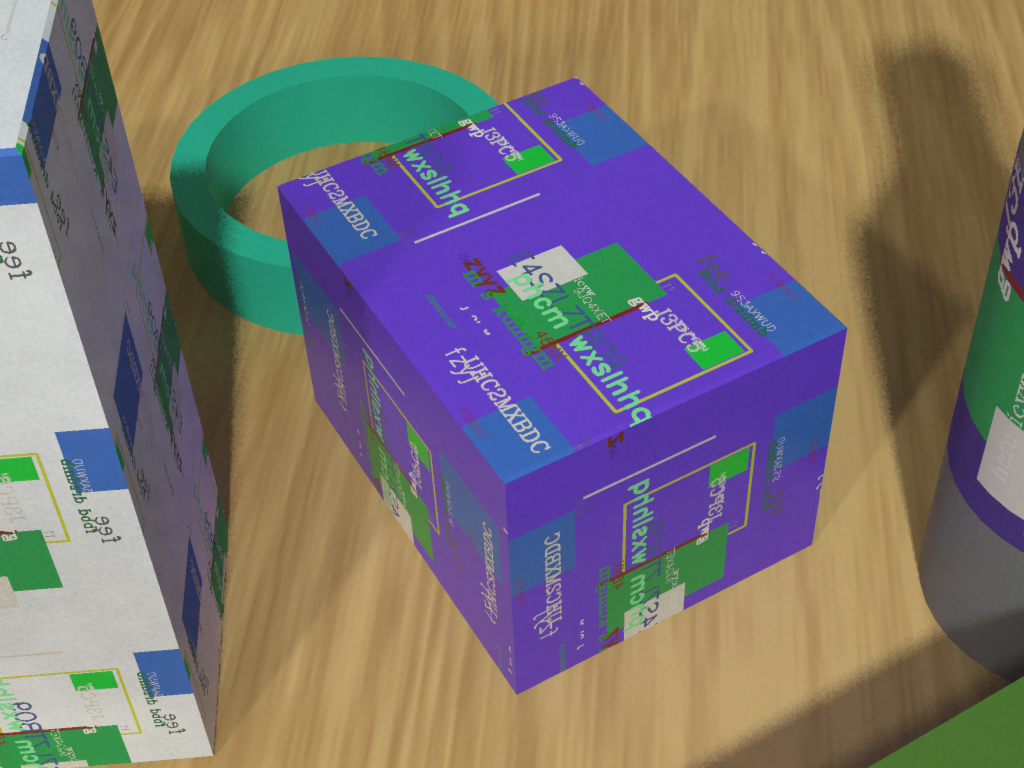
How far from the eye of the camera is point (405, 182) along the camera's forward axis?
0.35m

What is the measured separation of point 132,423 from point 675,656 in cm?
13.3

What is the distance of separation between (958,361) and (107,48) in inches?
11.48

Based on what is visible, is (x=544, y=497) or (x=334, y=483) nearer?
(x=544, y=497)

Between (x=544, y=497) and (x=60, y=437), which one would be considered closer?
(x=60, y=437)

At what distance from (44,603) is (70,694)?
0.03m

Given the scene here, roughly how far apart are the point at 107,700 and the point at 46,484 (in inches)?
2.55

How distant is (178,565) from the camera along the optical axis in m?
0.30

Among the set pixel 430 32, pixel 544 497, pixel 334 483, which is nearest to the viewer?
pixel 544 497

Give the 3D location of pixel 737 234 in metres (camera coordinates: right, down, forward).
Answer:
(0.048, -0.032, 0.330)

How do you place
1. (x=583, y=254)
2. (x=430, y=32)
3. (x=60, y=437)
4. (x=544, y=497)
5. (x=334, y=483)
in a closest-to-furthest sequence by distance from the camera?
(x=60, y=437), (x=544, y=497), (x=583, y=254), (x=334, y=483), (x=430, y=32)

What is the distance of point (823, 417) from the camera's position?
0.33m

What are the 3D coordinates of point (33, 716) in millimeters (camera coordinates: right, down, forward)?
(-95, 66, 311)

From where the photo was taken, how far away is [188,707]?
31.3cm

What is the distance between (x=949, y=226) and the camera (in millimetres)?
438

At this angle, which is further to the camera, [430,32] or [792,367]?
[430,32]

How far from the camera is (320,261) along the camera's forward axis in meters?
0.34

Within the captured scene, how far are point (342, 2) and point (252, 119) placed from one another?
95 mm

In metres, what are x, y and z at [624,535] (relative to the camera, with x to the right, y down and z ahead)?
(0.023, 0.031, 0.316)

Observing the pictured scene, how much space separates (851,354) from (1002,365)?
115mm

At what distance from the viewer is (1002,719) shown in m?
0.24

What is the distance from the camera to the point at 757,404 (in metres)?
0.31

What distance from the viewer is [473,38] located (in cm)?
51.2
